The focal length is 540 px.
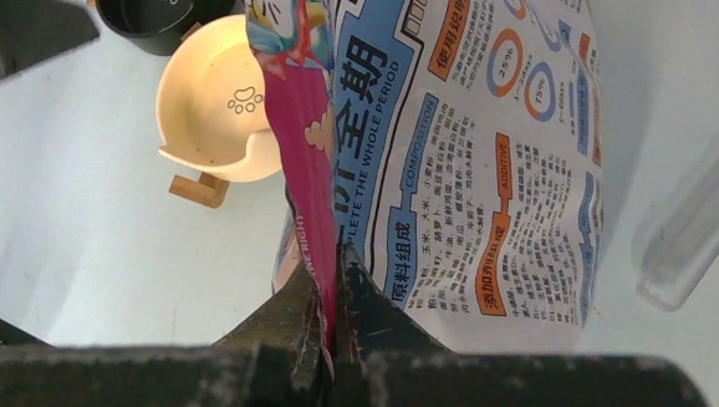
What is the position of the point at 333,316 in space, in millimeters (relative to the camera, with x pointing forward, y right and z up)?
(94, -5, -20)

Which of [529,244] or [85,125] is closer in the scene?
[529,244]

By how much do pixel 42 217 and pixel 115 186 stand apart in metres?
0.088

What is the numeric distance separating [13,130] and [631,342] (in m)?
0.584

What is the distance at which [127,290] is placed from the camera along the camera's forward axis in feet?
1.478

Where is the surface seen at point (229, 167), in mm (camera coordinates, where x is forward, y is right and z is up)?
(381, -94, 26)

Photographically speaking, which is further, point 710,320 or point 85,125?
point 85,125

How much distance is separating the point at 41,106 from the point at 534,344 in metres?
0.525

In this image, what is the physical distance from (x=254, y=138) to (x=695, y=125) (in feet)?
0.938

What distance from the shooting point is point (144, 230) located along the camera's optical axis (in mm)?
457

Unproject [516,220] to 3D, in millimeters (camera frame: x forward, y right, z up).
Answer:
(211, 61, -7)

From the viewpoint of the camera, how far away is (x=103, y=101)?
50.2 cm

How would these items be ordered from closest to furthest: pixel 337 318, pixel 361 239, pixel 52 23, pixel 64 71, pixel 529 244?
pixel 337 318, pixel 361 239, pixel 52 23, pixel 529 244, pixel 64 71

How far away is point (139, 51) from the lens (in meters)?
0.501

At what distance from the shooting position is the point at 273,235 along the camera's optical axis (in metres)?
0.419

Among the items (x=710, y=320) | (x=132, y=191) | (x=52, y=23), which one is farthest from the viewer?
(x=132, y=191)

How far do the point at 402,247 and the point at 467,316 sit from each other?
0.043 meters

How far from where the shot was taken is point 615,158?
355 millimetres

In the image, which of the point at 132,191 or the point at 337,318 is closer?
the point at 337,318

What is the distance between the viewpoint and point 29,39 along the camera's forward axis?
0.608 ft

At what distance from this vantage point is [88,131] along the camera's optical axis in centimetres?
49.9

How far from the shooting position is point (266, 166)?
402 mm

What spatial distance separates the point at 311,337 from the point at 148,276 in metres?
0.404
